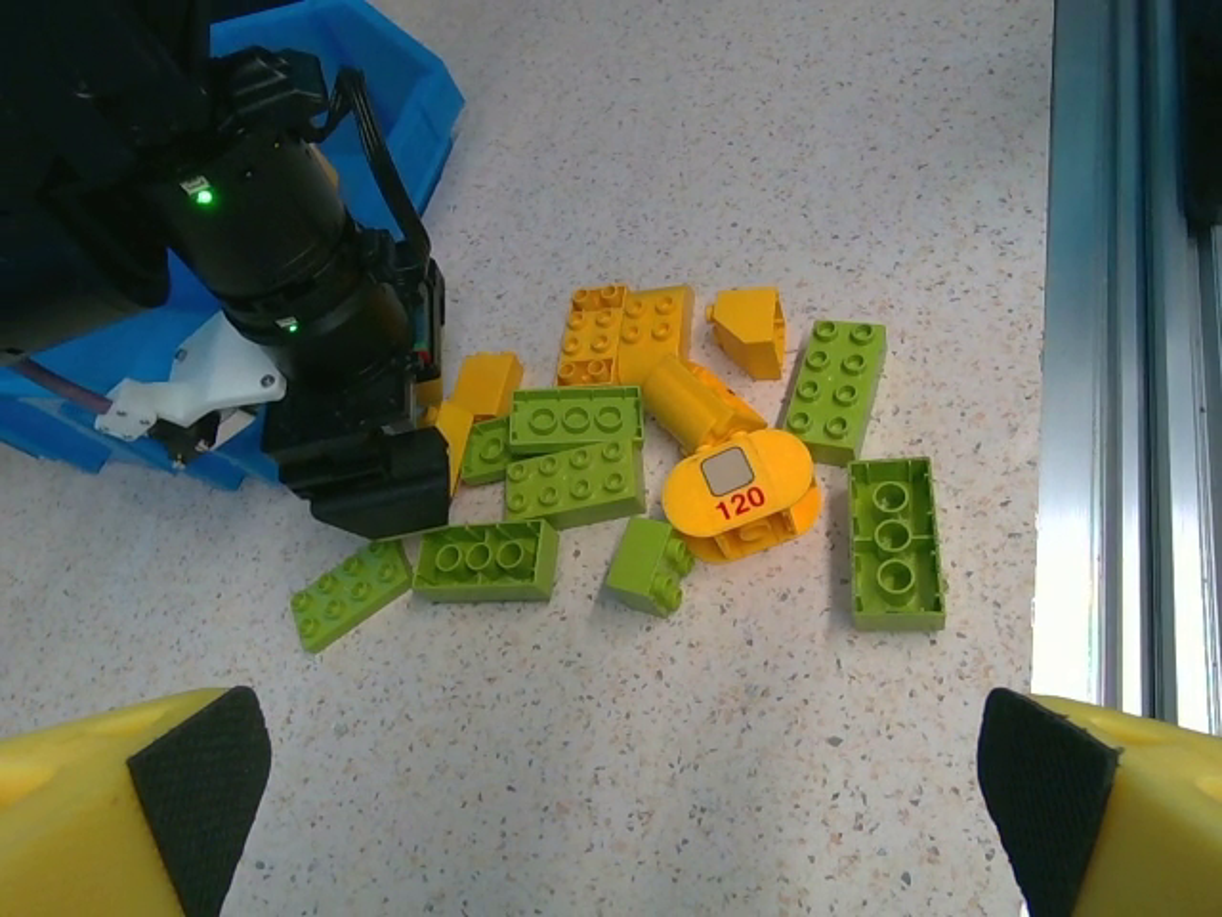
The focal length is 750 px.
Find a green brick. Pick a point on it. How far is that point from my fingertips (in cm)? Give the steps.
Where the fingertips would meet: at (621, 730), depth ~ 9.3 cm
Green brick: at (358, 587), depth ~ 37.0 cm
Forward = object depth - fingertip depth = 37.0 - 9.3 = 27.7 cm
Right of the fingertips ~ -12.8 cm
Down from the fingertips ~ 3.1 cm
Straight-line distance = sqrt(forward**2 + right**2 + down**2) = sqrt(27.7**2 + (-12.8)**2 + 3.1**2) = 30.7 cm
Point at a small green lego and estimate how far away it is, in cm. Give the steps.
Position in the image: (652, 562)
Opposite edges: (637, 608), (666, 522)
Span in pixels = sqrt((666 - 637)**2 + (608 - 522)**2) = 91 px
Physical span ~ 3.6 cm
Distance = focal length * physical span / span in pixels = 750 * 3.6 / 91 = 29.7 cm
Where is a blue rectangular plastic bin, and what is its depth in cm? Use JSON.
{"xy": [417, 100], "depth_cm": 48.6}
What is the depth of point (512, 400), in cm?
37.0
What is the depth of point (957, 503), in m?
0.299
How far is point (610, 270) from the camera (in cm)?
42.8
